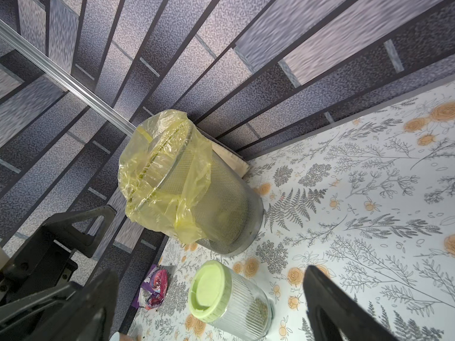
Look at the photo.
Is the yellow bag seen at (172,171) on the gripper's right or left side?
Options: left | right
Answer: left
How far away along the pointing direction is the yellow bag from the gripper fingertips?
Options: 423 mm | 260 mm
Answer: 260 mm
Would the hand remain short of the lime-lidded jar following a 80 mm forward move along its axis?
Options: No | Yes
Answer: Yes
how far is the lime-lidded jar off the gripper centerline, left or right?
Options: right: 28 mm | left: 28 mm
Answer: right: 28 mm
For the fingertips to meet the lime-green lid, what sideways, vertical and forward/back shift is required?
Options: right: 2 mm, up: 220 mm, forward: 137 mm | right: 2 mm, down: 220 mm, forward: 137 mm
Answer: right: 2 mm, down: 220 mm, forward: 137 mm
Is it an upward or downward move in the gripper's image to point at the lime-lidded jar?
Options: up | down
Answer: down
